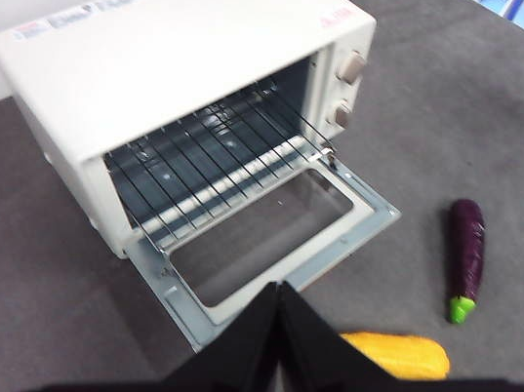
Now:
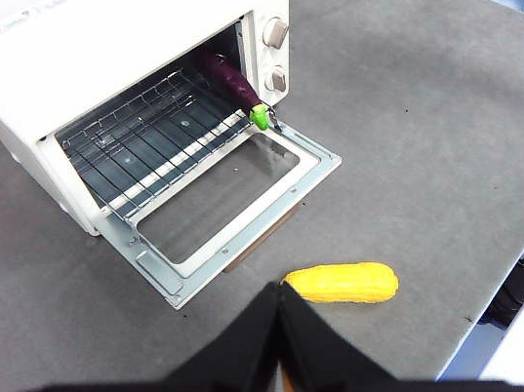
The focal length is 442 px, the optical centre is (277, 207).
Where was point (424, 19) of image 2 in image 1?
[495, 65]
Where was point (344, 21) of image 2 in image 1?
[410, 55]
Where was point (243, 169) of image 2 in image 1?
[290, 206]
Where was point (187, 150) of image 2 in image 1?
[232, 176]
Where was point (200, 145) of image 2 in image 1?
[247, 173]
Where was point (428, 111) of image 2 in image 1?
[493, 169]
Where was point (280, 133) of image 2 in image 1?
[335, 172]
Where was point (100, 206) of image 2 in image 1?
[133, 227]
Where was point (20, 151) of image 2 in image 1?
[59, 160]
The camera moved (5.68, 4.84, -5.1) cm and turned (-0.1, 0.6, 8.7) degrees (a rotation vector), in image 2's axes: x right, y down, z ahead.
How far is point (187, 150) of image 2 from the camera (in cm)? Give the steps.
Same point in image 1: (232, 176)
Lens distortion: small
Corrected for the turn = (232, 176) rotated by (0.1, -0.6, -8.7) degrees = (223, 183)
Shift in x = 223 − 187 = 36 px
Pixels from centre = 223 − 277 = -54 px
Depth = (focal length × move right − pixels from centre × move ahead) / shift = (442 × 5.68 − (-54) × (-5.1)) / 36 = (2510.56 − 275.4) / 36 = 2235.16 / 36 = 62.1 cm
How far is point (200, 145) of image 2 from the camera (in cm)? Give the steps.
Same point in image 1: (247, 173)
Lens distortion: small
Corrected for the turn = (247, 173) rotated by (0.1, -0.6, -8.7) degrees = (237, 177)
Shift in x = 237 − 200 = 37 px
Pixels from centre = 237 − 277 = -40 px
Depth = (focal length × move right − pixels from centre × move ahead) / shift = (442 × 5.68 − (-40) × (-5.1)) / 37 = (2510.56 − 204) / 37 = 2306.56 / 37 = 62.3 cm
